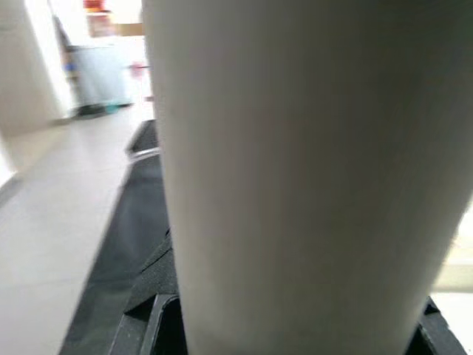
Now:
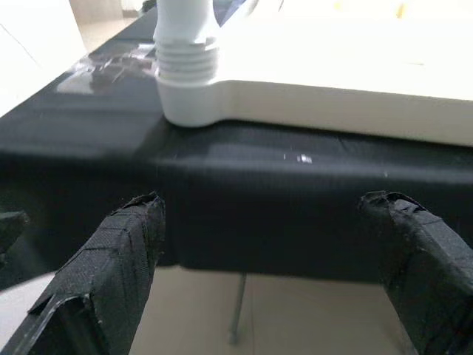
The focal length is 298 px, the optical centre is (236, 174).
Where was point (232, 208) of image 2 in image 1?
out of view
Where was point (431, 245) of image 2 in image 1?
on the gripper
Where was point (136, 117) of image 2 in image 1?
out of view
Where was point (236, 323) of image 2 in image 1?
out of view
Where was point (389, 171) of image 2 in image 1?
out of view
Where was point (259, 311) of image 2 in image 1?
out of view
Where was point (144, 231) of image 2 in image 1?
on the gripper
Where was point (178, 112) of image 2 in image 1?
out of view
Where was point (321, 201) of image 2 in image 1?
out of view
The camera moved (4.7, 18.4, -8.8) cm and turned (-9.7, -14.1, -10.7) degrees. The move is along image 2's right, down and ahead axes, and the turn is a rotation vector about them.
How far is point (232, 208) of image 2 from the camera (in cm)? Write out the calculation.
Match in image 1: out of view, so can't triangulate
Depth: about 20.3 cm
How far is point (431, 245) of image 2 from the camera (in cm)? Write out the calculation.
Match in image 1: it moves with the camera, so can't triangulate
Depth: about 7.1 cm
